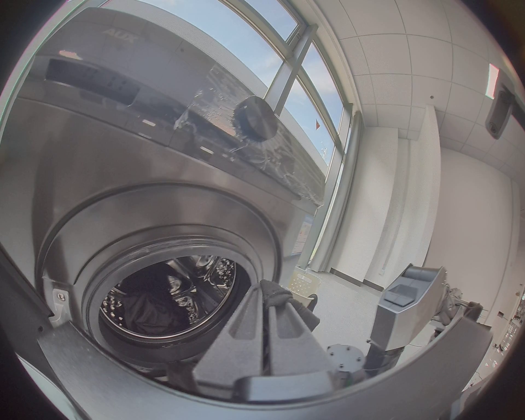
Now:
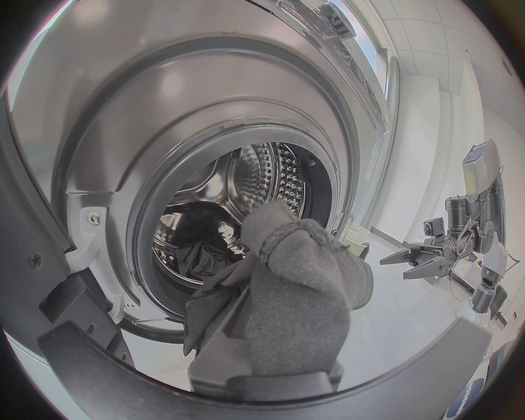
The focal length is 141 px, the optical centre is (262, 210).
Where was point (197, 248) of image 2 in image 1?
[142, 300]
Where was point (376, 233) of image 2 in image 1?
[336, 274]
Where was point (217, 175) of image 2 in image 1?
hidden
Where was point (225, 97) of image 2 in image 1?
[139, 227]
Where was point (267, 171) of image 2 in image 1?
hidden
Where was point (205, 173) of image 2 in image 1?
hidden
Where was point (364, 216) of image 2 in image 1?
[322, 260]
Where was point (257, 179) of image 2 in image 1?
hidden
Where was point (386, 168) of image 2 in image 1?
[342, 215]
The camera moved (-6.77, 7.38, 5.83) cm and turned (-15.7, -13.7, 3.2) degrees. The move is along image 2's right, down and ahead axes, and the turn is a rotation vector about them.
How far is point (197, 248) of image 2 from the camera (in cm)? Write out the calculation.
Match in image 1: (142, 300)
Lens distortion: too large to triangulate
Depth by eye ≈ 38.0 cm
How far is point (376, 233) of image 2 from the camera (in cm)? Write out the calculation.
Match in image 1: (336, 274)
Lens distortion: too large to triangulate
Depth by eye ≈ 181.0 cm
